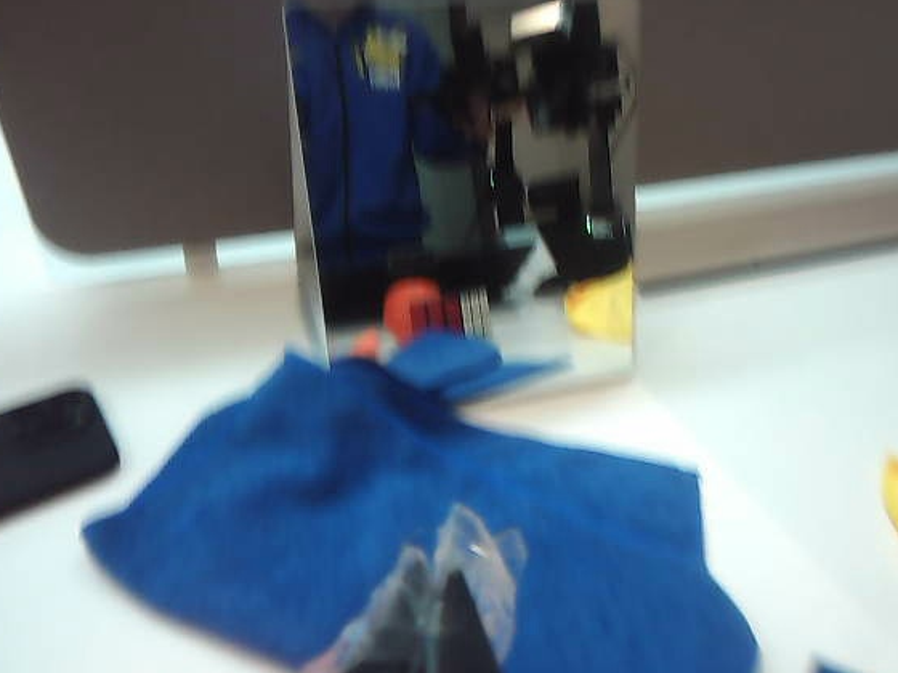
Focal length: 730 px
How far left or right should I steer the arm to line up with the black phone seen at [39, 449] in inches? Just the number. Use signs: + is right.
-9.6

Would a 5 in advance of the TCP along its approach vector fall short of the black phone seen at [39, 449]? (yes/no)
yes

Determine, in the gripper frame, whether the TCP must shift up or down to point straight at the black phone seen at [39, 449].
down

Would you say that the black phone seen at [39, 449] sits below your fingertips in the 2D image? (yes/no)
no

